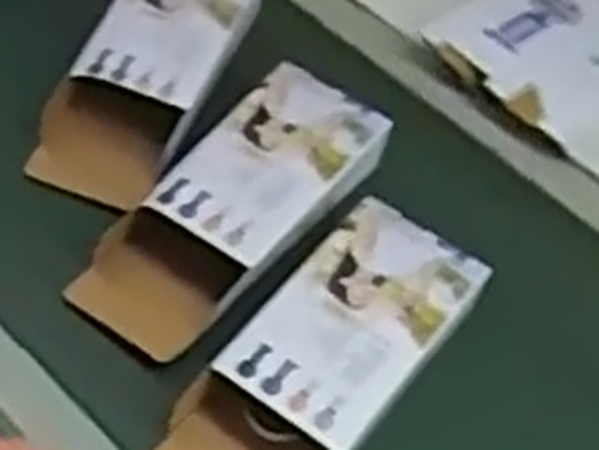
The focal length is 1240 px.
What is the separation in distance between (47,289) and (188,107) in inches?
6.57

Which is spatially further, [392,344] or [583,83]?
[583,83]

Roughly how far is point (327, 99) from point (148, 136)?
13.5 cm

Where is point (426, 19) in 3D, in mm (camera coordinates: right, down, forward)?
(103, -170, 1042)

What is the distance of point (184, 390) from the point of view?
2.562 feet

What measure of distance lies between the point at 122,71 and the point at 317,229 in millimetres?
186

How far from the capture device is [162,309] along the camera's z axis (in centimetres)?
82.2

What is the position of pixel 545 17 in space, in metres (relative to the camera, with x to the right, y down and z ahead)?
(0.199, -0.171, 1.054)

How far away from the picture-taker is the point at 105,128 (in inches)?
35.36

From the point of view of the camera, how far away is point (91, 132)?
35.34 inches

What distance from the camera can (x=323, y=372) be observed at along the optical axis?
0.779 m

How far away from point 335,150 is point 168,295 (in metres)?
0.165

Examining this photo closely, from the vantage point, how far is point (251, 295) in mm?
810

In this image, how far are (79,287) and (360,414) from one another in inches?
8.21

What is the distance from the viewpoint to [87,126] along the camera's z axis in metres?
0.898

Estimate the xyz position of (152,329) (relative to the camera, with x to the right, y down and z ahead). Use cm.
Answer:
(-9.7, 6.9, 81.7)

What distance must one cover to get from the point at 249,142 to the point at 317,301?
0.456 ft

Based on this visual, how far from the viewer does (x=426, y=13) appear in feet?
3.421

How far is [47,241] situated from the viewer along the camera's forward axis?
86.4 cm
